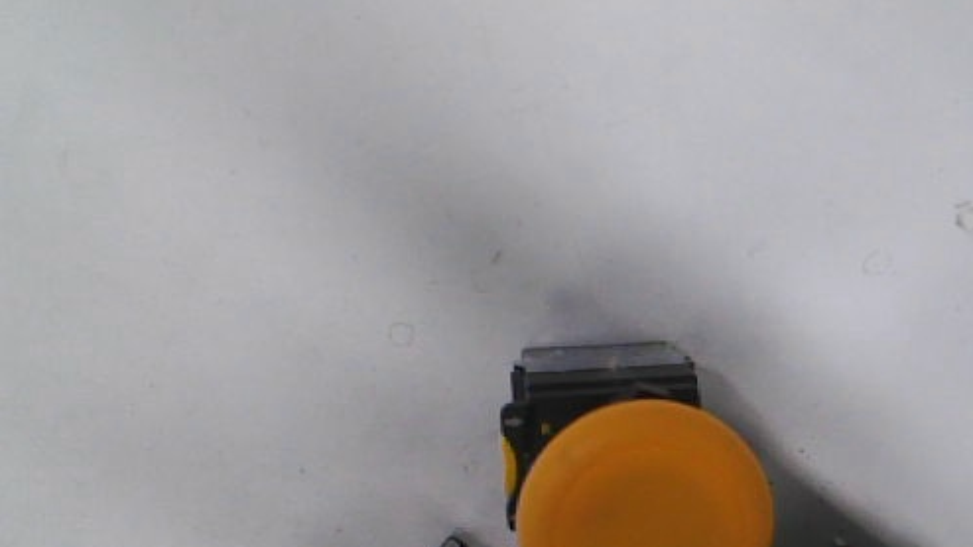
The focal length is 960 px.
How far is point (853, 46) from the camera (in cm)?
20.8
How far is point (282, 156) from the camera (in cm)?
19.7
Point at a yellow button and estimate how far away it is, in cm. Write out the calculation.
Location: (648, 500)
Opposite edges: (518, 523), (773, 523)
Size in pixels = 773 − 518 = 255 px
Actual size ≈ 3.9 cm
Distance from the camera = focal length × actual size / size in pixels = 960 × 3.9 / 255 = 14.7 cm
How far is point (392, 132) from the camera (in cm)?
19.9
